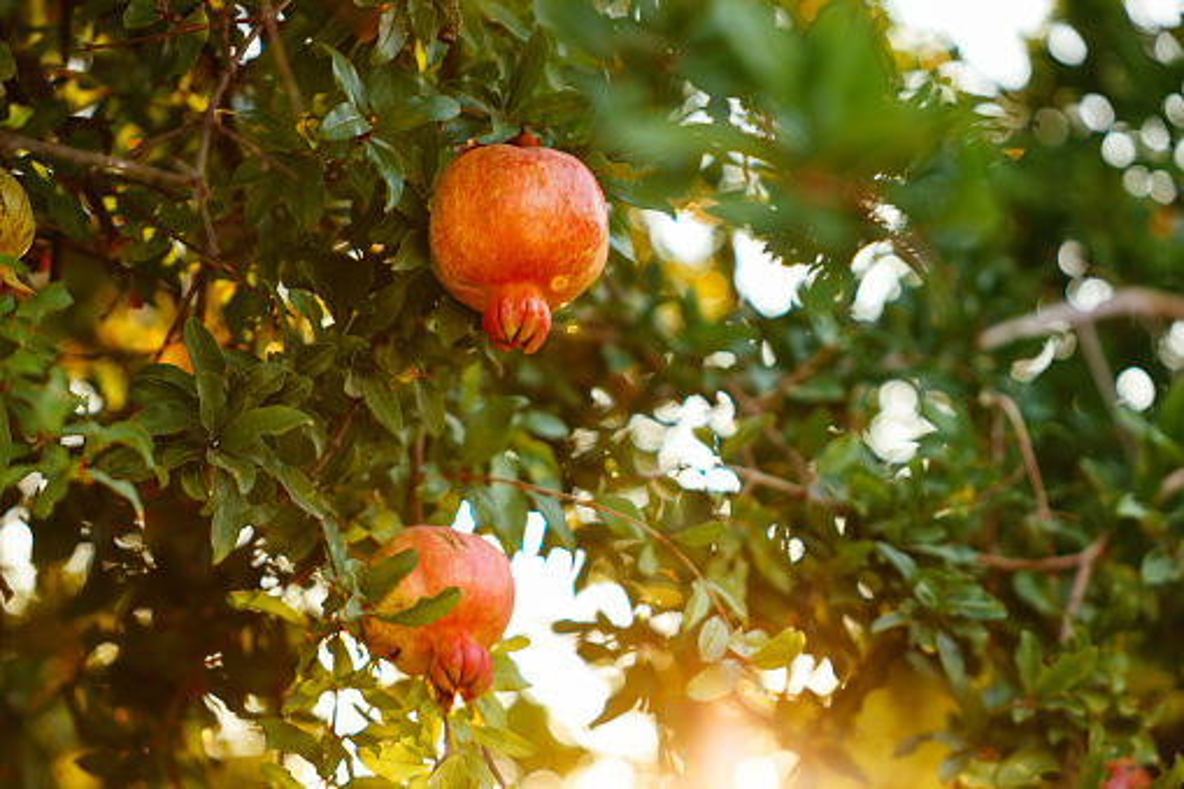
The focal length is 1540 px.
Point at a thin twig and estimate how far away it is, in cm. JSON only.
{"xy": [622, 517], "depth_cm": 88.2}
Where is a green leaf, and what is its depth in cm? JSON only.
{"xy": [261, 427], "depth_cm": 70.7}
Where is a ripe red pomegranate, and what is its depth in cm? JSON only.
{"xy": [517, 236], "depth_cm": 73.9}
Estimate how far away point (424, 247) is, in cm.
77.7
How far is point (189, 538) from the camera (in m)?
0.99
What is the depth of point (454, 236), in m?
0.74
